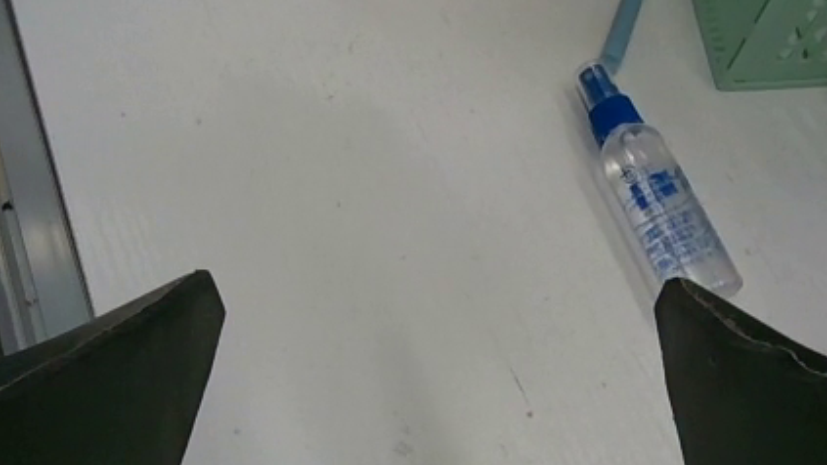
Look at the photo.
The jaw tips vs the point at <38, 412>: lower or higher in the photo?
higher

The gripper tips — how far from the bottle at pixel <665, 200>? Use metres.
0.22

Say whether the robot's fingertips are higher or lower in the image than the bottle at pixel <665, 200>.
lower

